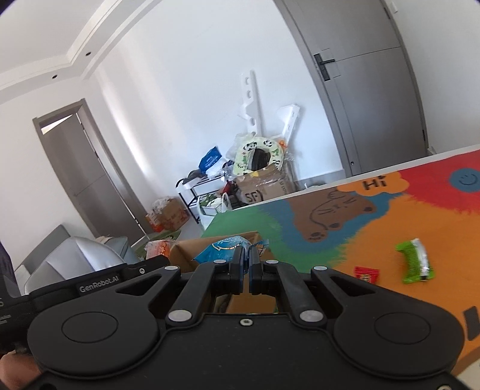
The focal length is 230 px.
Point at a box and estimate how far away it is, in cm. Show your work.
Pixel: (267, 183)
Edges: (240, 191), (287, 177)
Size in pixels = sqrt((287 - 240)**2 + (191 - 177)**2) = 49 px
Physical size ~ 40.7 cm
Depth = focal length * physical size / size in pixels = 230 * 40.7 / 49 = 191.0 cm
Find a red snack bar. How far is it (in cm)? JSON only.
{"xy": [369, 275], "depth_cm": 23.8}
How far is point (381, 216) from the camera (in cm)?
33.4
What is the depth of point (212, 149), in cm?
205.6
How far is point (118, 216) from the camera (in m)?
2.511
